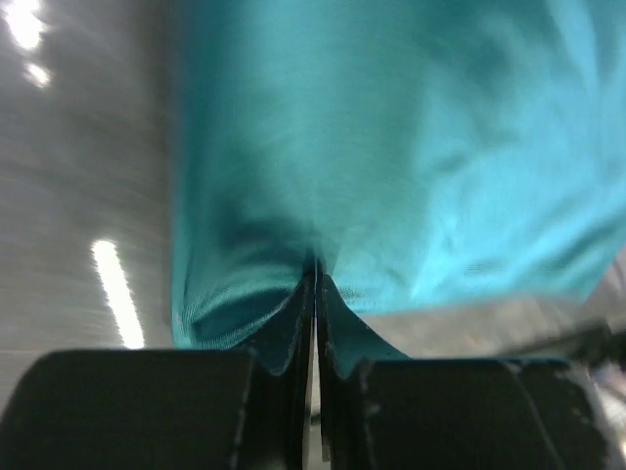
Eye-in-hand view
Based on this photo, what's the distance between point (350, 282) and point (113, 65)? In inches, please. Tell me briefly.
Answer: About 5 inches, straight-line.
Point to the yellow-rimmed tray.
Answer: I can't see the yellow-rimmed tray here.
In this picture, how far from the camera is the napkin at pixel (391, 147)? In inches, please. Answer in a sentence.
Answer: The camera is 5 inches from the napkin at pixel (391, 147).
